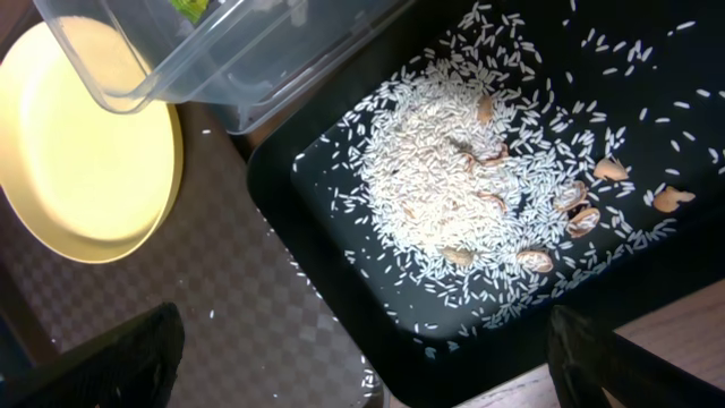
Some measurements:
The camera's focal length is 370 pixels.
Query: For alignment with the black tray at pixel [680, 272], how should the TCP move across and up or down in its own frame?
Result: right 157 millimeters, down 34 millimeters
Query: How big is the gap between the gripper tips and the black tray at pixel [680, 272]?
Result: about 178 millimeters
